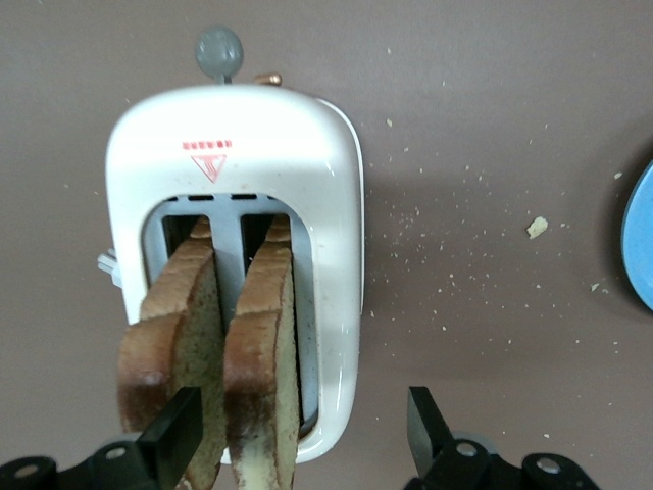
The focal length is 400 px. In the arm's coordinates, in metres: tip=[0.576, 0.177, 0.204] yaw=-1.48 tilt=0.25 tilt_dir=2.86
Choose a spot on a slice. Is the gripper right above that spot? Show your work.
Slice: pixel (261, 390)
Where the gripper would land: (318, 337)
Gap right in the picture ≈ -0.011 m
Gap up in the picture ≈ 0.018 m (as if seen from straight overhead; perspective puts the point's pixel below the landing spot)
Picture right, in the arm's axes = (cos(yaw), sin(yaw)) = (cos(-1.48), sin(-1.48)) = (0.091, -0.996)
Picture up, in the arm's axes = (-sin(yaw), cos(yaw)) = (0.996, 0.091)
Move = gap right × picture right + gap up × picture up = -0.011 × (0.091, -0.996) + 0.018 × (0.996, 0.091) = (0.017, 0.013) m
Target = tip + move = (0.576, 0.177) + (0.017, 0.013) = (0.593, 0.190) m
Distance to move = √(0.017² + 0.013²) = 0.021 m
Lined up (within 0.02 m)? 0.021 ≥ 0.02, so no
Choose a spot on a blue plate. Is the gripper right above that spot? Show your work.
Blue plate: pixel (638, 222)
Where the gripper would land: (318, 337)
Gap right in the picture ≈ 0.248 m
Gap up in the picture ≈ 0.027 m
Picture right, in the arm's axes = (cos(yaw), sin(yaw)) = (cos(-1.48), sin(-1.48)) = (0.091, -0.996)
Picture up, in the arm's axes = (-sin(yaw), cos(yaw)) = (0.996, 0.091)
Move = gap right × picture right + gap up × picture up = 0.248 × (0.091, -0.996) + 0.027 × (0.996, 0.091) = (0.049, -0.245) m
Target = tip + move = (0.576, 0.177) + (0.049, -0.245) = (0.625, -0.068) m
Distance to move = √(0.049² + (-0.245)²) = 0.250 m
Lined up (within 0.02 m)? 0.250 ≥ 0.02, so no
